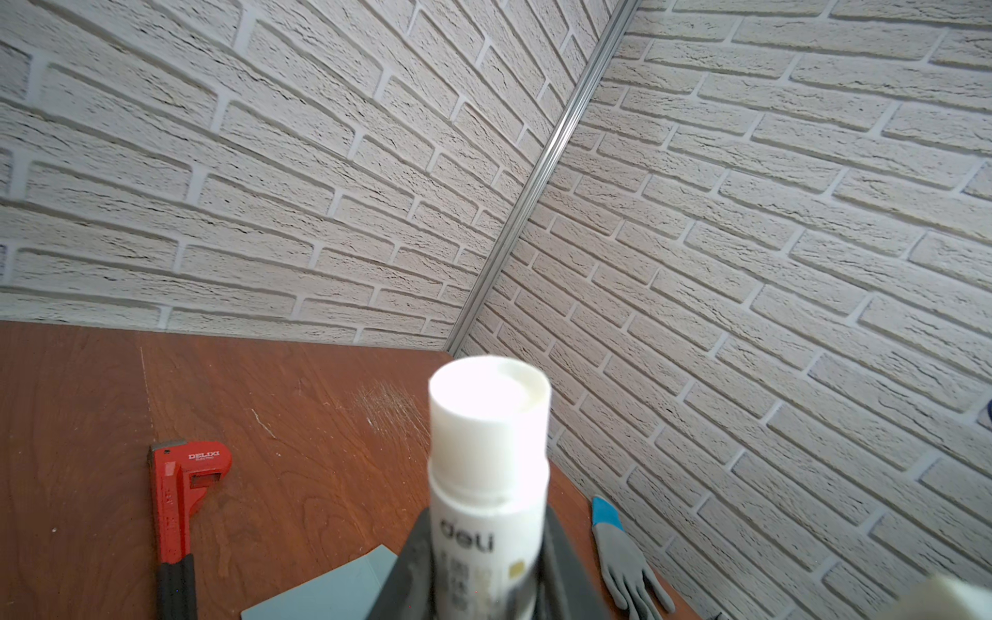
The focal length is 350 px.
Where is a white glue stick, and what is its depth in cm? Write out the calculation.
Location: (491, 394)
Edges: (430, 487), (546, 488)
Apparent span = √((546 - 430)² + (488 - 487)²) = 116 px
Actual span ≈ 2.3 cm
Distance = focal length · actual span / apparent span = 350 · 2.3 / 116 = 6.9 cm
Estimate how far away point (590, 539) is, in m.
0.569
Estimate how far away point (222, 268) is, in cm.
52.0
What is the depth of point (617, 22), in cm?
76.0
